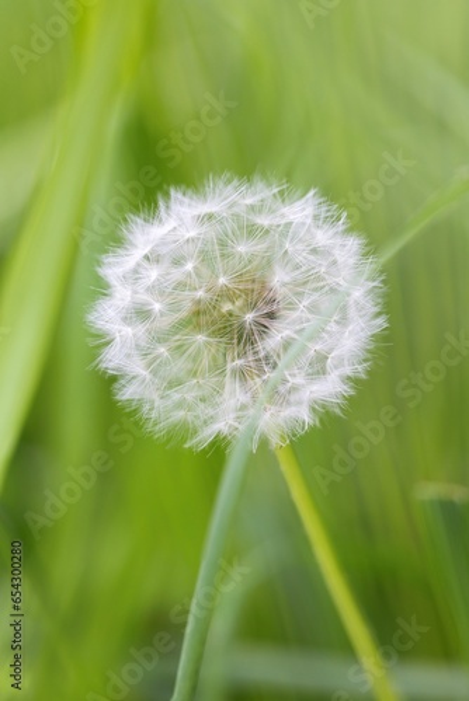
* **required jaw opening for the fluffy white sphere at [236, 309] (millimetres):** 43
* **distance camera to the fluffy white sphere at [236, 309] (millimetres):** 213
